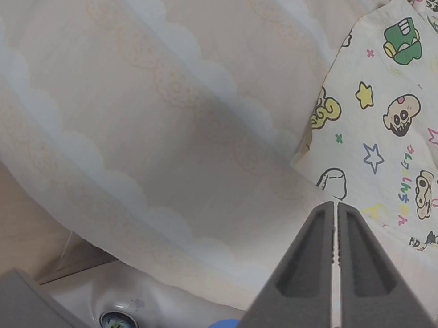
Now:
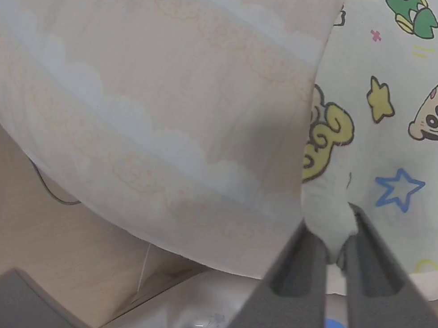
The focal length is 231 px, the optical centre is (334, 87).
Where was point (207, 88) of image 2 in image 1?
[156, 144]
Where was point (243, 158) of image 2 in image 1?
[179, 208]
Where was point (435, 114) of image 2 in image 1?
moved
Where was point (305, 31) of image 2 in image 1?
[256, 99]
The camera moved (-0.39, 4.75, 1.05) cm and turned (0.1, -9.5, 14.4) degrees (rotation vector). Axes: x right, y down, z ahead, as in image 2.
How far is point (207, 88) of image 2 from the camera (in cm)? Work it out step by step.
Match in image 1: (156, 144)
Lens distortion: too large to triangulate
Depth by eye ≈ 9.8 cm
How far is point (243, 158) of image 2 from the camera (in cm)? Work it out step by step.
Match in image 1: (179, 208)
Lens distortion: too large to triangulate
Depth by eye ≈ 9.8 cm
